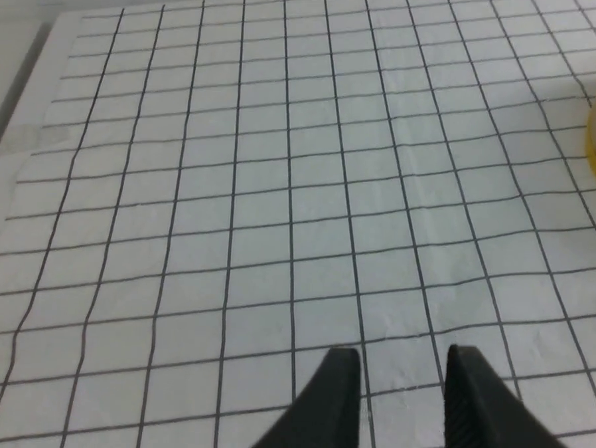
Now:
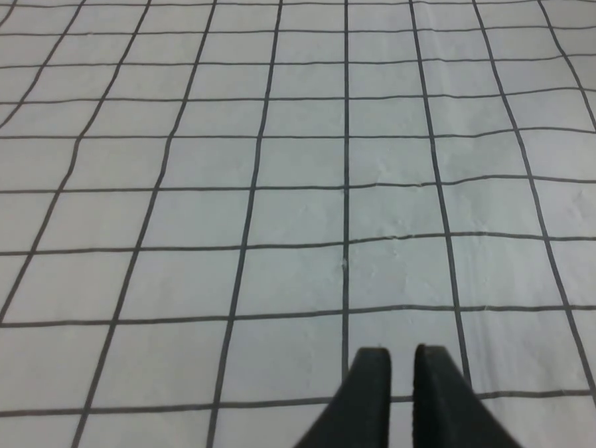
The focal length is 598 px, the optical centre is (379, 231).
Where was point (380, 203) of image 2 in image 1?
[390, 359]
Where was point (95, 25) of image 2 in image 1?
[144, 199]
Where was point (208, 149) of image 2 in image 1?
[255, 319]
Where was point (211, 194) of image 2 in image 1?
[263, 363]
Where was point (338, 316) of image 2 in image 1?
out of view
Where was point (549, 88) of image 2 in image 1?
[512, 230]
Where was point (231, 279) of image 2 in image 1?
hidden
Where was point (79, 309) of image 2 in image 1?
out of view
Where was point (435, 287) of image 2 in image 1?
[437, 432]
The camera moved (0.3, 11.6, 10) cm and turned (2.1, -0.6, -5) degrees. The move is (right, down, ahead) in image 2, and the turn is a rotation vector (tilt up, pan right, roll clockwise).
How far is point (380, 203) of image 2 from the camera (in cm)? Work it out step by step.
Same point in image 1: (390, 359)
Lens distortion: small
Without the rotation = (390, 359) rotated by (-2.1, 0.6, 5) degrees = (384, 383)
Shift in y = 383 - 203 = 180 px
Pixels from centre = 383 - 231 = 152 px
Depth = (focal length × move down - pixels from centre × move ahead) / shift = (598 × 11.6 - 152 × 10) / 180 = (6936.8 - 1520) / 180 = 5416.8 / 180 = 30.1 cm
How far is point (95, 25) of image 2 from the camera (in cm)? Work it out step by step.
Same point in image 1: (144, 199)
Lens distortion: small
Without the rotation = (144, 199) rotated by (-2.1, 0.6, 5) degrees = (154, 201)
Shift in y = 201 - 25 = 176 px
Pixels from centre = 201 - 231 = -30 px
Depth = (focal length × move down - pixels from centre × move ahead) / shift = (598 × 11.6 - (-30) × 10) / 176 = (6936.8 - (-300)) / 176 = 7236.8 / 176 = 41.1 cm
